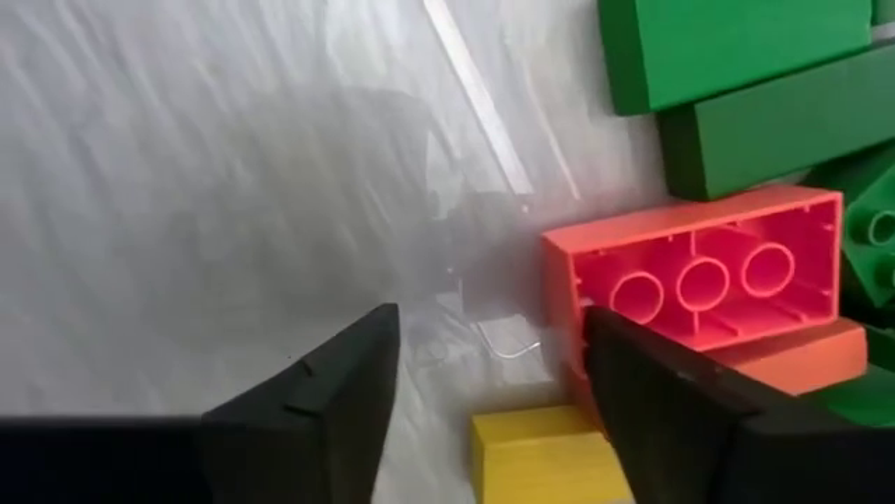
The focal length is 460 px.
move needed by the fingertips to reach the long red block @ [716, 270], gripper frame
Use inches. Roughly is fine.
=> Looks like 2 in right, 1 in up and 0 in forward.
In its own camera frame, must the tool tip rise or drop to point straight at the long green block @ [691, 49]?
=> Move the hand up.
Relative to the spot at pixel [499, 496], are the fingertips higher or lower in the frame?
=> In the frame, the fingertips appear higher than the spot at pixel [499, 496].
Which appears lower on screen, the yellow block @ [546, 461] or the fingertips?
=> The yellow block @ [546, 461] is lower in the picture.
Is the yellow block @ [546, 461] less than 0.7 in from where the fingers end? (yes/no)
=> no
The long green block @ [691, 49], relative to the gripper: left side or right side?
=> Confirmed: right.
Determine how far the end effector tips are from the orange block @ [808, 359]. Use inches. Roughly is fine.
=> 3 in from the fingertips.
